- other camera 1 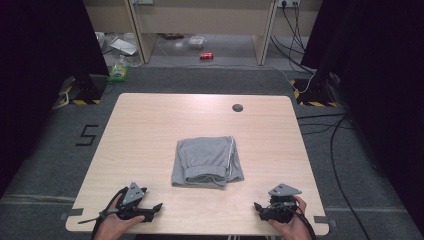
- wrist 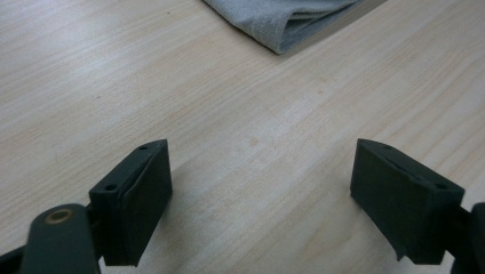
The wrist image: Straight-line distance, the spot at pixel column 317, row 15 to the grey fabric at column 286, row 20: 3.3cm.
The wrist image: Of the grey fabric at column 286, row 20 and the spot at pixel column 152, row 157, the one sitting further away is the grey fabric at column 286, row 20.
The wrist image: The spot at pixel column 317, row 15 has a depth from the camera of 15.2cm.
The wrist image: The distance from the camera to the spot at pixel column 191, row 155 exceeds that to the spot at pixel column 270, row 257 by 2.0cm.
